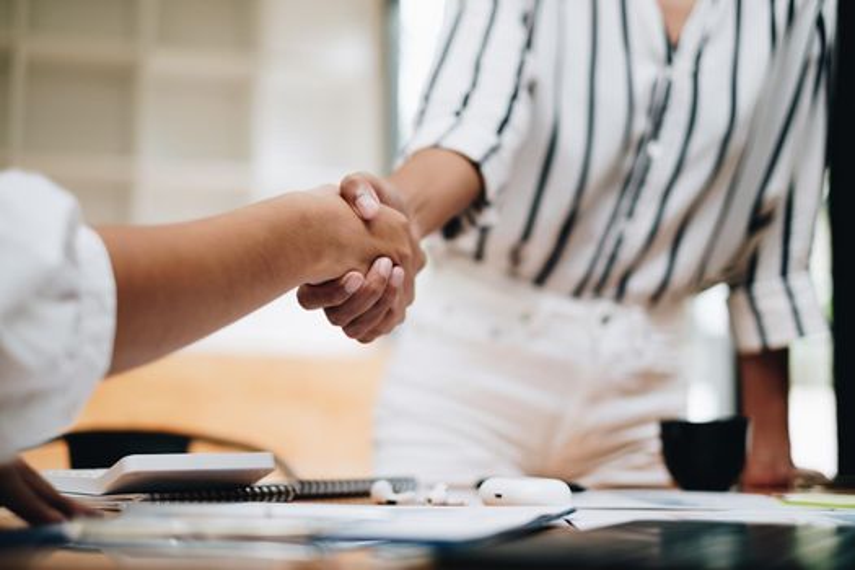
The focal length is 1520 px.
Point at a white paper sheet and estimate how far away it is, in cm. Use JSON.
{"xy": [320, 523], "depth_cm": 83.4}
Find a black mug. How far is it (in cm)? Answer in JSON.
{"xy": [704, 451], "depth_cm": 129.8}
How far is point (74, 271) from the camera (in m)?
0.793
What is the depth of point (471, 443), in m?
1.475
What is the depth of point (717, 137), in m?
1.466
